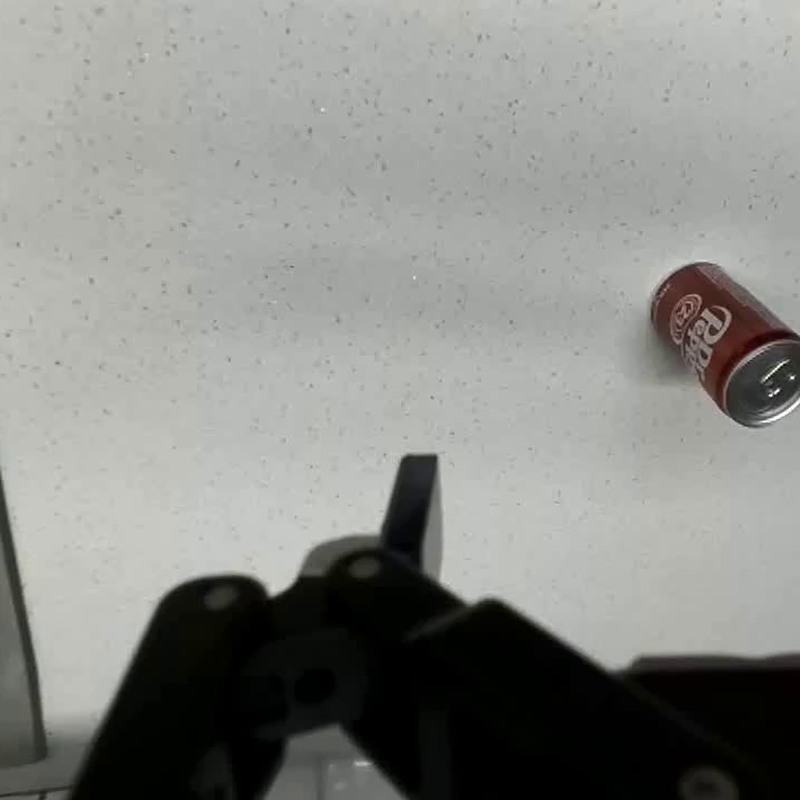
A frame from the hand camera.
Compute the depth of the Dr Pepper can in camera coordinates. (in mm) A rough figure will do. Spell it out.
four hundred twenty millimetres
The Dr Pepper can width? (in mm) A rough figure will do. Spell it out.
fifty-three millimetres
